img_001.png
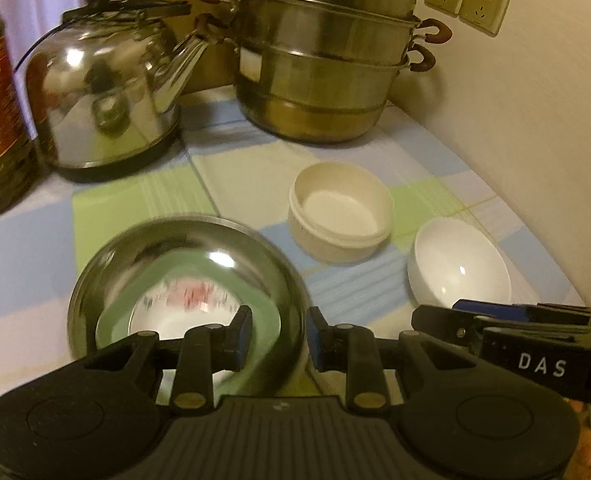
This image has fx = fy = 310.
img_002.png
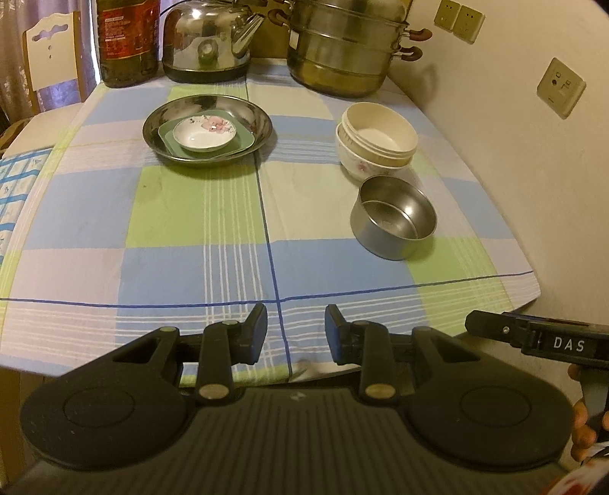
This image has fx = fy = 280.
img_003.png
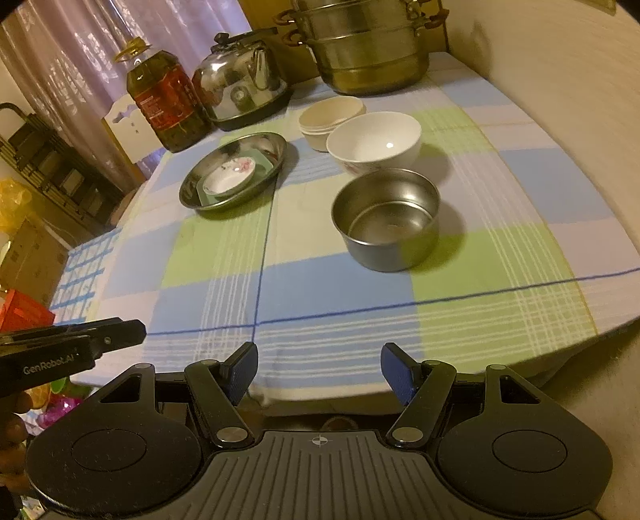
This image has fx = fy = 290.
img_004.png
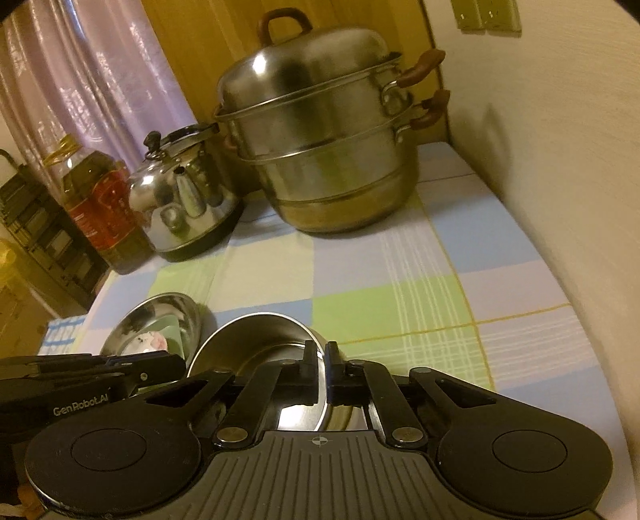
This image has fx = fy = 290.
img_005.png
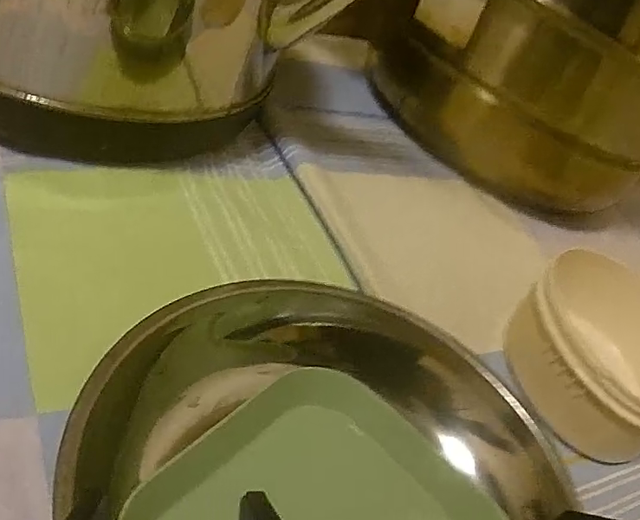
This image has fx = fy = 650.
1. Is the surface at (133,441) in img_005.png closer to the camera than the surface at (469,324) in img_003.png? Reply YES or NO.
YES
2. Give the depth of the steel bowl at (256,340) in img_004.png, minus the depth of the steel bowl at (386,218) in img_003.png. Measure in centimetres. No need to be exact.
-13 cm
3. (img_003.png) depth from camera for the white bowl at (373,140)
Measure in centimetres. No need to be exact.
around 38 cm
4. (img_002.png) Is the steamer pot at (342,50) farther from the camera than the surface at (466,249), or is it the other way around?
the steamer pot at (342,50)
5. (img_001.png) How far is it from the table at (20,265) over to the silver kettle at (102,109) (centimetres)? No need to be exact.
around 21 cm
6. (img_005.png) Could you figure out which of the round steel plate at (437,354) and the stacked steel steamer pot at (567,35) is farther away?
the stacked steel steamer pot
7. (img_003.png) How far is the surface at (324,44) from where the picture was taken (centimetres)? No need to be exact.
around 46 cm
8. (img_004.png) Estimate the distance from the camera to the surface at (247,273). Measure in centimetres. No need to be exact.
around 45 cm
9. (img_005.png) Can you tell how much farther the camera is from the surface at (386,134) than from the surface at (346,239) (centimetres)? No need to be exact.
around 11 cm
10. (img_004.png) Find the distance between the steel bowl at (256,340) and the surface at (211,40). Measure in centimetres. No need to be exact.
around 57 cm
